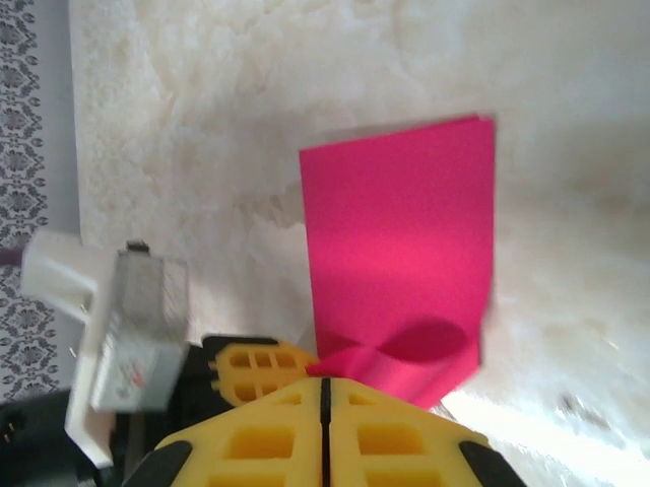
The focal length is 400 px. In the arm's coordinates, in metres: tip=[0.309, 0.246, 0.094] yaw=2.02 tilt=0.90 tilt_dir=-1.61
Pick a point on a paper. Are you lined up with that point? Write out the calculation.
Paper: at (400, 203)
Where the gripper would land if lowered vertically: (492, 329)
Gap right in the picture ~ -0.041 m
Gap up in the picture ~ 0.049 m
Picture right, in the arm's axes = (cos(yaw), sin(yaw)) = (cos(2.02), sin(2.02)) = (-0.434, 0.901)
Picture up, in the arm's axes = (-sin(yaw), cos(yaw)) = (-0.901, -0.434)
Move = gap right * picture right + gap up * picture up = -0.041 * (-0.434, 0.901) + 0.049 * (-0.901, -0.434) = (-0.026, -0.058) m
Goal = tip + move = (0.309, 0.246) + (-0.026, -0.058) = (0.283, 0.188) m
Distance to move = sqrt((-0.026)**2 + (-0.058)**2) = 0.064 m
Lined up (within 0.02 m)? 0.064 >= 0.02, so no
